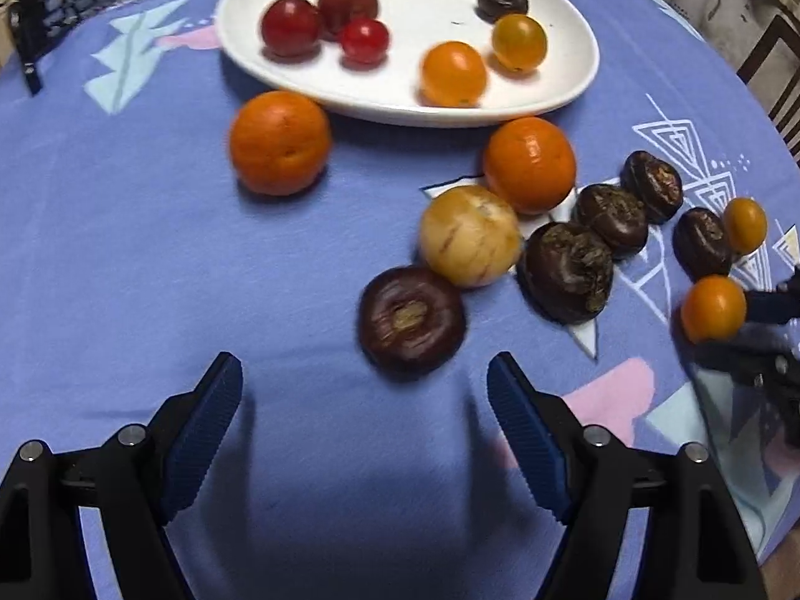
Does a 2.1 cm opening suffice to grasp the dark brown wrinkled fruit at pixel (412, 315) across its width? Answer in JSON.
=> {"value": false}
